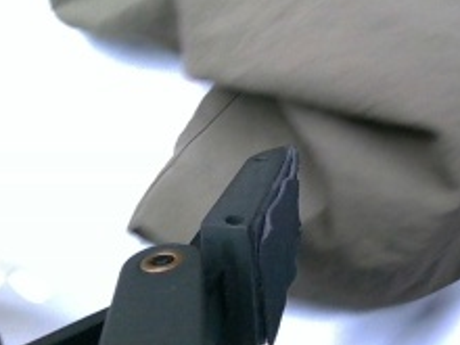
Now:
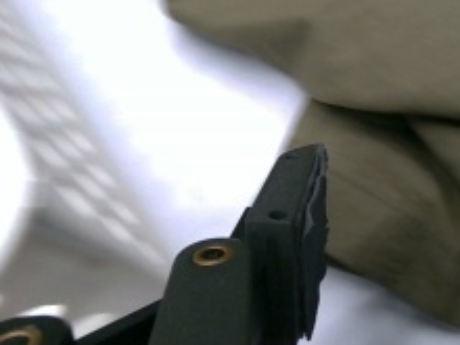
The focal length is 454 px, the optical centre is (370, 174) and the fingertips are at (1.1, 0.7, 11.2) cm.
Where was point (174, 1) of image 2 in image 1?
[62, 4]
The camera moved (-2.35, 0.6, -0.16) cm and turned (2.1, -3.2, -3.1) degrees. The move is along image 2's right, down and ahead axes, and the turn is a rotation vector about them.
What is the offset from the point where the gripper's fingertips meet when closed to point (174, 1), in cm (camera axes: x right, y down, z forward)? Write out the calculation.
Match in image 1: (62, 4)
Lens distortion: small
Corrected for the turn = (62, 4) rotated by (-2.1, 3.2, 3.1) degrees = (110, 13)
Shift in x = 110 - 174 = -64 px
Pixels from centre = 110 - 370 = -260 px
Depth = (focal length * move right - pixels from centre * move ahead) / shift = (454 * (-2.35) - (-260) * (-0.16)) / (-64) = (-1066.9 - 41.6) / (-64) = -1108.5 / (-64) = 17.3 cm
Right of the camera = (x - centre x) * depth / focal length = (174 - 370) * 17.3 / 454 = -7.5 cm
Down from the camera = (y - centre y) * depth / focal length = (1 - 174) * 17.3 / 454 = -6.6 cm
From the fingertips = (right, down, depth) - fingertips = (-7.5, -6.6, 17.3) - (1.1, 0.7, 11.2) = (-8.6, -7.3, 6.1) cm
Between the fingers? no
